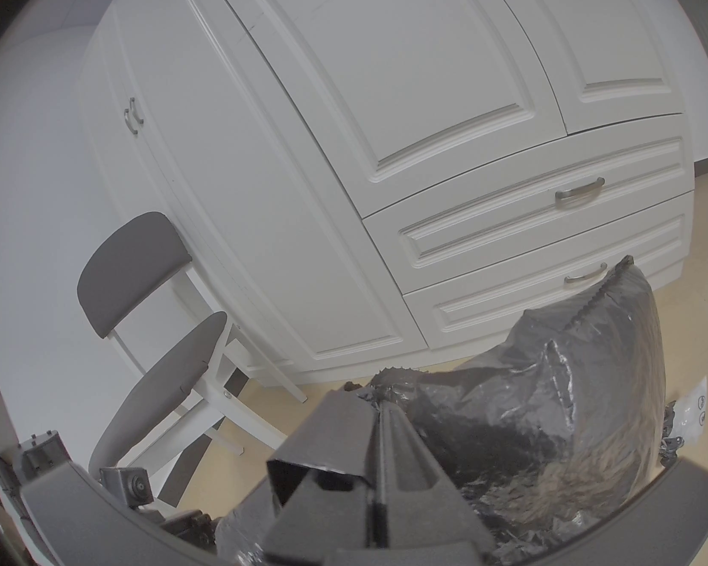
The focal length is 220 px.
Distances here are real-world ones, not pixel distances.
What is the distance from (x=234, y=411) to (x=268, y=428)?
0.230 feet

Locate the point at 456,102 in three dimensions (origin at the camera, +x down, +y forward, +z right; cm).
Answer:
(-27.9, 26.0, 15.1)

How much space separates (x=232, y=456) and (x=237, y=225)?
2.723ft

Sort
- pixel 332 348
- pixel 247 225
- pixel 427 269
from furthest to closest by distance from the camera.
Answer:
pixel 332 348 > pixel 247 225 > pixel 427 269

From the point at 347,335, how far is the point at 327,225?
29.6 centimetres

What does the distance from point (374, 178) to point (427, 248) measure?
160 mm

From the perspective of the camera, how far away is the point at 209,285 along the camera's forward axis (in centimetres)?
62.0

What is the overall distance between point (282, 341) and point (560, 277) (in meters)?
0.758

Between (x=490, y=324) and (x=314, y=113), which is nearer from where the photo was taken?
(x=314, y=113)

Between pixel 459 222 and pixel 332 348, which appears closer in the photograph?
pixel 459 222

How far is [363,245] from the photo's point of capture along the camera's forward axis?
0.431 m

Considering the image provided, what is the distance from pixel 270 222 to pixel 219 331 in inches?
10.03

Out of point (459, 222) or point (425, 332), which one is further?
point (425, 332)

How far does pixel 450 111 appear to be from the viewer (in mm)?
270

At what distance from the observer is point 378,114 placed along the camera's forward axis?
0.301 metres

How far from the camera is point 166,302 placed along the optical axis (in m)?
0.719

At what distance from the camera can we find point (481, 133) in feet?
0.897

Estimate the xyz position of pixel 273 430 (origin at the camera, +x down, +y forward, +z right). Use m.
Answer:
(0.252, 0.327, -0.144)

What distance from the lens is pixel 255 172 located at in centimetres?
40.1

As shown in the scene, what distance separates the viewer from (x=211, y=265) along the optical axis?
0.572 m

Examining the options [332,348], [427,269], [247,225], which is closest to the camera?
[427,269]

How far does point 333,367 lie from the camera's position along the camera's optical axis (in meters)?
0.691

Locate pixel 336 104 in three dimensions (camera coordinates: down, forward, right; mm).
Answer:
(-292, 305, -33)
